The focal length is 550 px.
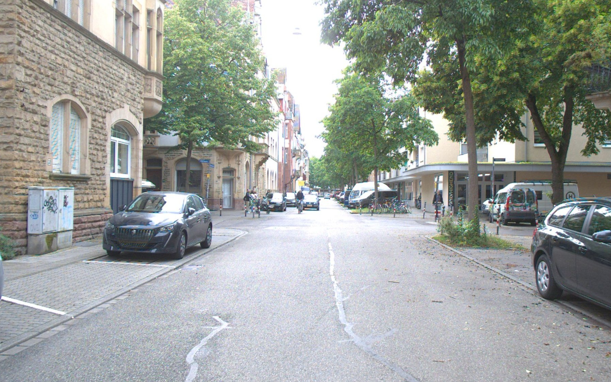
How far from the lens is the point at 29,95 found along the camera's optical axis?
12097mm

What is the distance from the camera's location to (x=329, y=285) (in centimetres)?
901

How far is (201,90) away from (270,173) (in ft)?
109

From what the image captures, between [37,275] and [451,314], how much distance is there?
6952 mm

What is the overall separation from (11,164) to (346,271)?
7.29m

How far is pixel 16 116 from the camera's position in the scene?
455 inches

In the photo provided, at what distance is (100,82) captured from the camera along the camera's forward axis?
622 inches

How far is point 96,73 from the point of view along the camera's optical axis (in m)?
15.5

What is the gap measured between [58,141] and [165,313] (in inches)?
334

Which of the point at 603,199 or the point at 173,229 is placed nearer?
the point at 603,199

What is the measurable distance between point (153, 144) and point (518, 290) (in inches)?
1447

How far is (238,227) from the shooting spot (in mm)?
23968

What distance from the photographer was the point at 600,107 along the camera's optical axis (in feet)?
54.4

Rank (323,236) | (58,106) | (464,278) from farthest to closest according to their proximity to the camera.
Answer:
(323,236) → (58,106) → (464,278)

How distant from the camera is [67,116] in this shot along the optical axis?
14.0m

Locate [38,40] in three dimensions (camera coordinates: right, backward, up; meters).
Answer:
(-5.98, -12.38, 3.21)

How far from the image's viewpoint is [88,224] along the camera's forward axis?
14923 millimetres

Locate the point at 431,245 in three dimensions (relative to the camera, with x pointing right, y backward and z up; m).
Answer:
(3.62, -15.75, -1.50)

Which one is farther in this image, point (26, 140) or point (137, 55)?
point (137, 55)

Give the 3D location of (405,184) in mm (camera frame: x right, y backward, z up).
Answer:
(12546, -68343, 738)

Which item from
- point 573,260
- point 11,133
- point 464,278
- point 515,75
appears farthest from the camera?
point 515,75

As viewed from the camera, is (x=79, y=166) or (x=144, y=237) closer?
(x=144, y=237)

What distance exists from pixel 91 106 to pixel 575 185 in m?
28.7
